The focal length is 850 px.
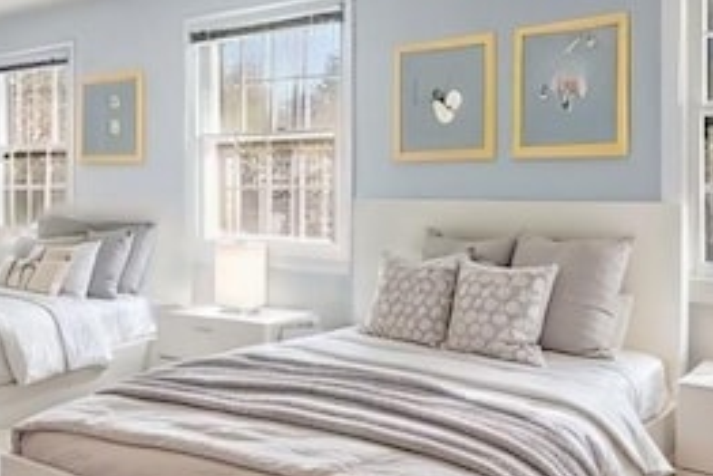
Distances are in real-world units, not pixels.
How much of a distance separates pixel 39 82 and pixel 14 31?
41cm

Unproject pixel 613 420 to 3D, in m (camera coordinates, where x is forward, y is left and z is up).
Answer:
(2.65, -0.73, -0.52)

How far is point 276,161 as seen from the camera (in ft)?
15.1

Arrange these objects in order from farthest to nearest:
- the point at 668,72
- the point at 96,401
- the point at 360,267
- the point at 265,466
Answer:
the point at 360,267
the point at 668,72
the point at 96,401
the point at 265,466

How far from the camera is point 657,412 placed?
3222mm

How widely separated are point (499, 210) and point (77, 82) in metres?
3.07

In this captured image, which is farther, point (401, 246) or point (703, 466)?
point (401, 246)

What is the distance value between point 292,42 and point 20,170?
262 cm

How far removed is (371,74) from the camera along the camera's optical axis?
4150 millimetres

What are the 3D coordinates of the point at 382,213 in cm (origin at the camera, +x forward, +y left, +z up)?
(404, -10, 12)

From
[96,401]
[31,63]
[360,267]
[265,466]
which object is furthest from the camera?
[31,63]

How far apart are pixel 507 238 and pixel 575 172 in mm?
385

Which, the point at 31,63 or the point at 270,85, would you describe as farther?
the point at 31,63

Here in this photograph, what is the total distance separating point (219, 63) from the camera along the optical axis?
15.7 feet

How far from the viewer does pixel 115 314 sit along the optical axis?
14.8 ft

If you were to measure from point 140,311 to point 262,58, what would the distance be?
1573 mm

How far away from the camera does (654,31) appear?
11.2 ft

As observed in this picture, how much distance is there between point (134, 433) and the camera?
7.55ft

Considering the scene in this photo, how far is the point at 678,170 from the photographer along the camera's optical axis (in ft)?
11.2

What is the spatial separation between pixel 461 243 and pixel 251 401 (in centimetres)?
151

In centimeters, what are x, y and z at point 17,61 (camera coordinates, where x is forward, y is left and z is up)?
(572, 241, 126)

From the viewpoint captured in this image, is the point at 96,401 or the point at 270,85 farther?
the point at 270,85

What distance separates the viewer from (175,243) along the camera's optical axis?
16.2 feet
